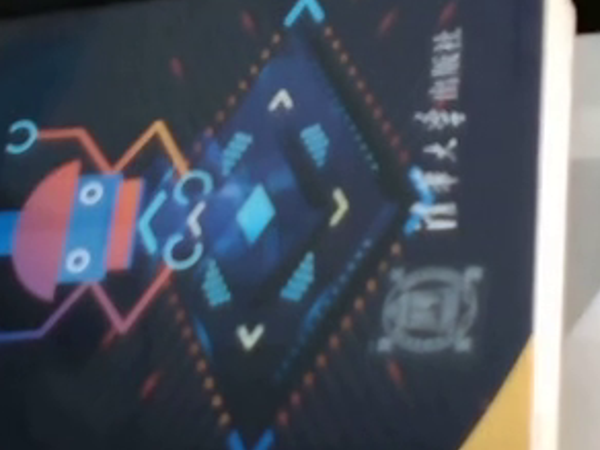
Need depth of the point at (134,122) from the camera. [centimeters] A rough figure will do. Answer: roughly 21cm
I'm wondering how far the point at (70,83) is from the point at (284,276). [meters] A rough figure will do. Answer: roughly 0.06m
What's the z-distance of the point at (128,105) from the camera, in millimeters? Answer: roughly 208mm
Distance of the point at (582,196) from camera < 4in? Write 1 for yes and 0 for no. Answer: 0
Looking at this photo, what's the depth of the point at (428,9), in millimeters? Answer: roughly 198mm
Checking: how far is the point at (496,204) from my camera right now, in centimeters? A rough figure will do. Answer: roughly 18cm
